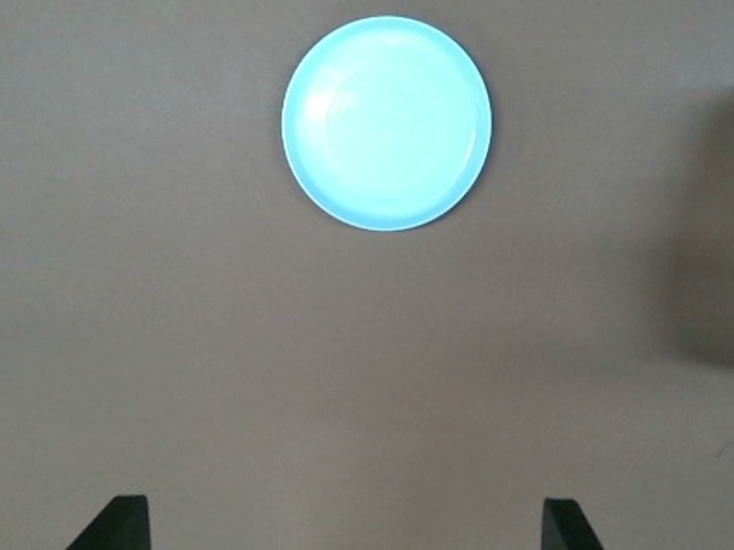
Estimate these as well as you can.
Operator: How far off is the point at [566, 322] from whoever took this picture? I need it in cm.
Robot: 62.5 cm
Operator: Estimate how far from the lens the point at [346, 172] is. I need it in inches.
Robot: 24.0 in
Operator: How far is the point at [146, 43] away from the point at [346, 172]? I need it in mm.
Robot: 216 mm
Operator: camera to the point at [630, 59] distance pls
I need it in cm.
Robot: 57.8 cm
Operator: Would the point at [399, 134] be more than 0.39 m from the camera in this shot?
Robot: yes
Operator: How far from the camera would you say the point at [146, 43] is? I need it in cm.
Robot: 61.2 cm
